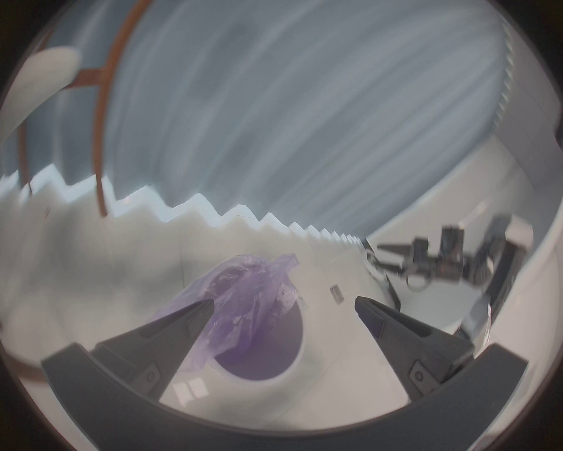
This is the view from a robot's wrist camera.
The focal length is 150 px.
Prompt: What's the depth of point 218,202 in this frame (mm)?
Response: 559mm from the camera.

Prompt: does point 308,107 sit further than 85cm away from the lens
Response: No

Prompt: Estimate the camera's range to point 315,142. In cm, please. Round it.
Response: I'd estimate 50cm.

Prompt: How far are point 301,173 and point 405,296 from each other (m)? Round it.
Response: I'd say 2.11m.

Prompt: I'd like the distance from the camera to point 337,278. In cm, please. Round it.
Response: It's about 99cm away.

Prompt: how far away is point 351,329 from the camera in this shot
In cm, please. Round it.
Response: I'd estimate 74cm.

